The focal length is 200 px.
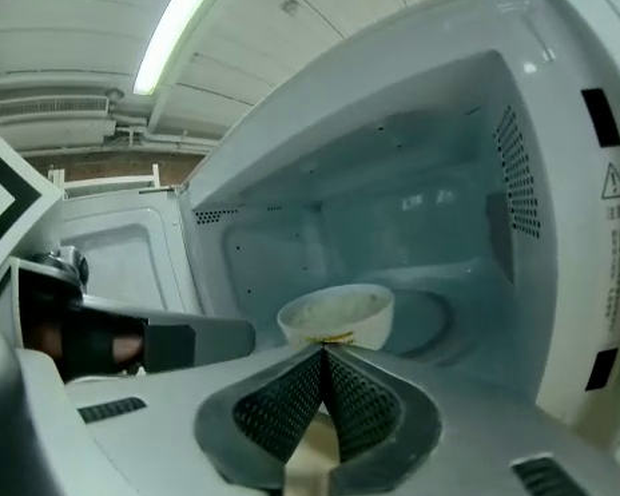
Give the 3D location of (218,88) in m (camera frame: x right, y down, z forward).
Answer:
(-1.139, -1.907, 1.973)

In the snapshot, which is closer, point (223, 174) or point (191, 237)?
point (223, 174)

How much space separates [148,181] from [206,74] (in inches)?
51.41

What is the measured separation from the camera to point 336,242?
41.9 centimetres

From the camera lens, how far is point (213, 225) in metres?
0.24

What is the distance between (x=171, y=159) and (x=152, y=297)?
3.17 metres

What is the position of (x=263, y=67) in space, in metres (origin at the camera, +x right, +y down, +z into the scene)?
(-0.557, -2.024, 1.810)

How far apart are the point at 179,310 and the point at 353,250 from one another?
312 mm

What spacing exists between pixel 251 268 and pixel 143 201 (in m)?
0.16

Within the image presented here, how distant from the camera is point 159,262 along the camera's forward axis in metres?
0.20

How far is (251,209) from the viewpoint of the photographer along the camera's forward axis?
0.968 feet

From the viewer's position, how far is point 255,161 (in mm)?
129

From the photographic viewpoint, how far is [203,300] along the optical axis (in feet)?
0.75

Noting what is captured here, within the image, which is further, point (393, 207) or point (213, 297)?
point (393, 207)

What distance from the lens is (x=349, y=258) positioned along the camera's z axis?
1.345 ft

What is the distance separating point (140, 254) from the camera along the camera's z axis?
18.8 cm

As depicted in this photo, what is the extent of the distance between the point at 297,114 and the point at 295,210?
277 mm

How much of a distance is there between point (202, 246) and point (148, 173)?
2.99 m

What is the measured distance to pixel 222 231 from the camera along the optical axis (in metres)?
0.25

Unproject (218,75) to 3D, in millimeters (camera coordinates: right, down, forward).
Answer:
(-1058, -1909, 1756)

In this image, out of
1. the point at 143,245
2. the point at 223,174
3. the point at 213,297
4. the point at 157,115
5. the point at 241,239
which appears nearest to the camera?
the point at 223,174

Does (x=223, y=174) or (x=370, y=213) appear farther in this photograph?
(x=370, y=213)

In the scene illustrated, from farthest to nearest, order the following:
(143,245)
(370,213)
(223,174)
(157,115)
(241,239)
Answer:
1. (157,115)
2. (370,213)
3. (241,239)
4. (143,245)
5. (223,174)
